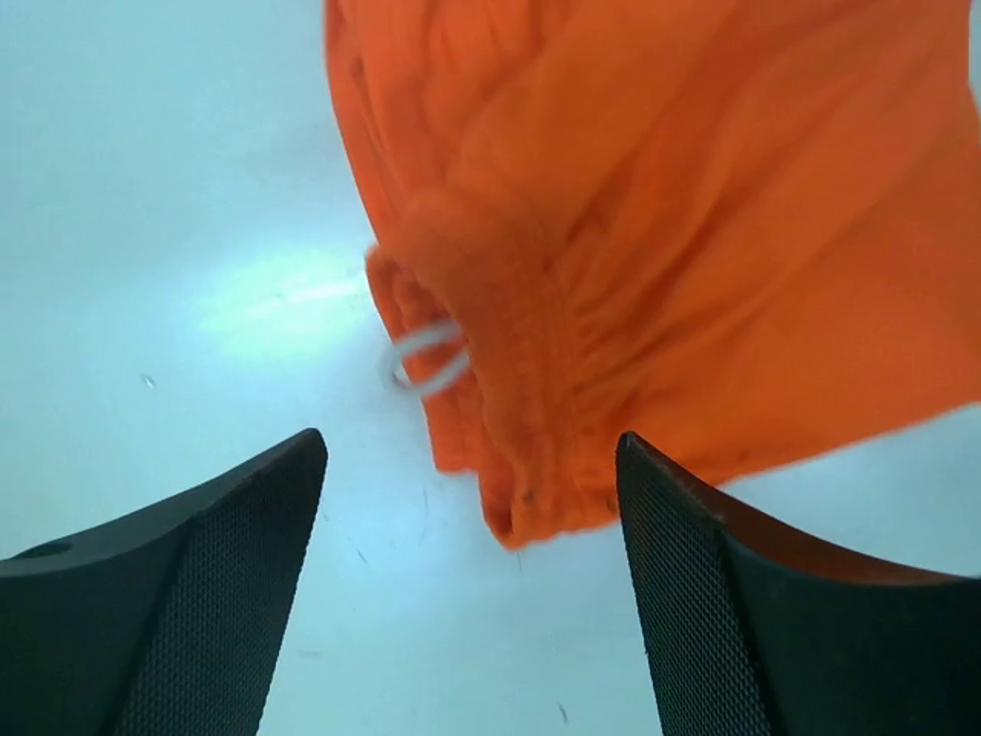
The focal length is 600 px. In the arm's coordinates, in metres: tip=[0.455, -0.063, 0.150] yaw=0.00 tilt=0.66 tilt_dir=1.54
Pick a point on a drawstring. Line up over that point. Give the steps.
Drawstring: at (440, 333)
Spot straight below the gripper: (471, 363)
Gap right in the picture ≈ -0.014 m
Gap up in the picture ≈ 0.008 m
Picture right, in the arm's axes = (cos(yaw), sin(yaw)) = (cos(0.00), sin(0.00)) = (1.000, 0.000)
Picture up, in the arm's axes = (-sin(yaw), cos(yaw)) = (0.000, 1.000)
Move = gap right × picture right + gap up × picture up = -0.014 × (1.000, 0.000) + 0.008 × (0.000, 1.000) = (-0.014, 0.008) m
Goal = tip + move = (0.455, -0.063) + (-0.014, 0.008) = (0.441, -0.055) m
Length of the move = √((-0.014)² + 0.008²) = 0.016 m
Lined up already (within 0.02 m)? 0.016 < 0.02, so yes
